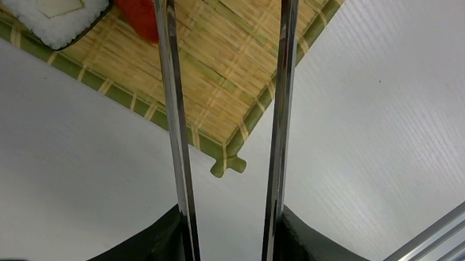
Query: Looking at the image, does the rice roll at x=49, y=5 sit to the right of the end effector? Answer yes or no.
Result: No.
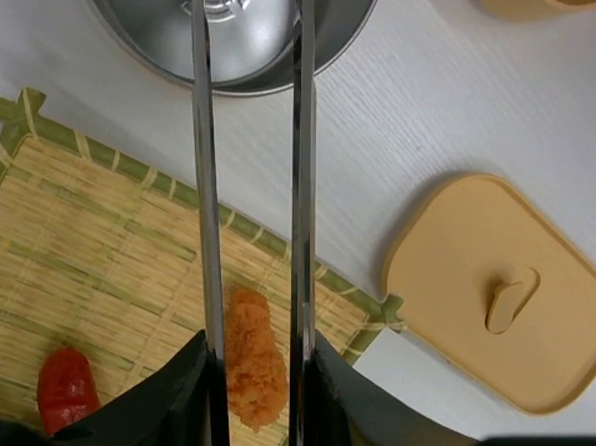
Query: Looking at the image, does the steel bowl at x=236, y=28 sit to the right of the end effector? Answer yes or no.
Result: No.
